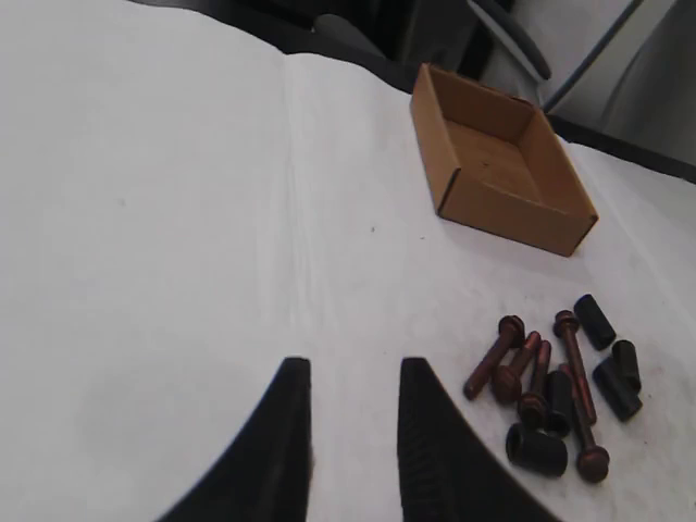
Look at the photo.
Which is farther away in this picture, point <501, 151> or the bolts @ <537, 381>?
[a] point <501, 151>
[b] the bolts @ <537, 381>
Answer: a
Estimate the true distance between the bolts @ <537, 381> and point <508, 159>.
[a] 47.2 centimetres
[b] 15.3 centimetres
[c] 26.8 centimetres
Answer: c
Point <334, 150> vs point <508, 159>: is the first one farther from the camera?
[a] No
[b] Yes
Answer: a
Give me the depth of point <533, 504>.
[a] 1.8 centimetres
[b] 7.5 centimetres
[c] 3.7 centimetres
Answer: b
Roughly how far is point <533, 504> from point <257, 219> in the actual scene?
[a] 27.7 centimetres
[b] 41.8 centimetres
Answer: a
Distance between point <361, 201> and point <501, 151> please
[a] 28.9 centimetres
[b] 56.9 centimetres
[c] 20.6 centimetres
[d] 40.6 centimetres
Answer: c
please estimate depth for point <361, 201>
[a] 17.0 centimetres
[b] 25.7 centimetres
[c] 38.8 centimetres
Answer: c
